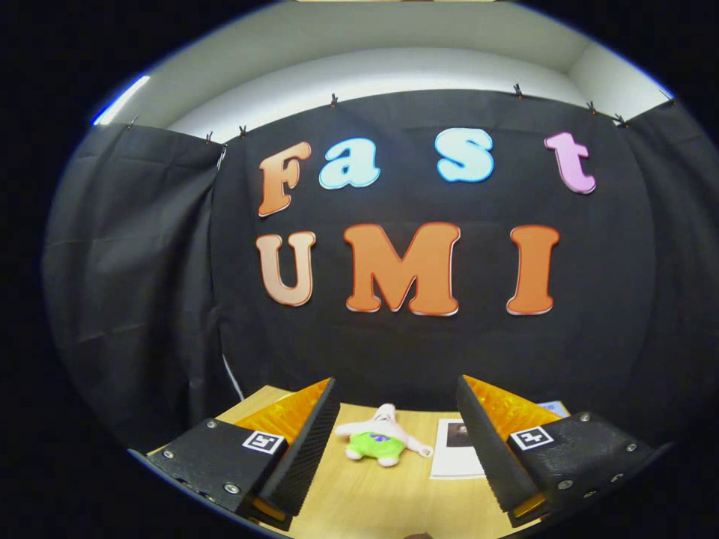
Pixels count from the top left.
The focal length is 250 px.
Under 0.76 meters from the camera, the printed sheet at x=454, y=449? Answer: Yes.
Work out how far the point at x=595, y=301 is from the camera's viewpoint. Answer: 0.525 meters.
Say the depth of the point at x=533, y=375. Answer: 0.589 meters.
